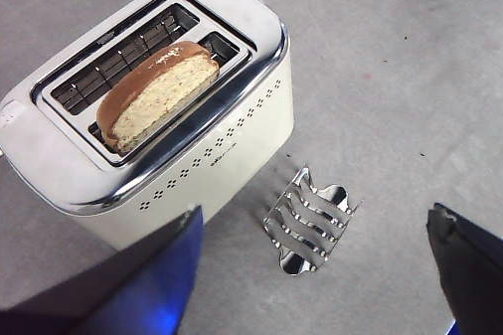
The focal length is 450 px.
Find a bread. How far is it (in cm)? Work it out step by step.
Pixel: (166, 81)
Endpoints: (102, 134), (205, 49)
Span in the image = √((205 − 102)² + (134 − 49)²) = 134 px
Physical span ≈ 10.1 cm
Distance = focal length × physical span ÷ span in the image = 450 × 10.1 ÷ 134 = 33.9 cm
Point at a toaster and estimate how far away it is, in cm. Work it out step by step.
Pixel: (206, 152)
Endpoints: (48, 202), (281, 21)
Span in the image = √((281 − 48)² + (202 − 21)²) = 295 px
Physical span ≈ 24.5 cm
Distance = focal length × physical span ÷ span in the image = 450 × 24.5 ÷ 295 = 37.4 cm
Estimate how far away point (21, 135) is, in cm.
36.4
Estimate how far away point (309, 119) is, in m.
0.582
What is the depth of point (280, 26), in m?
0.425
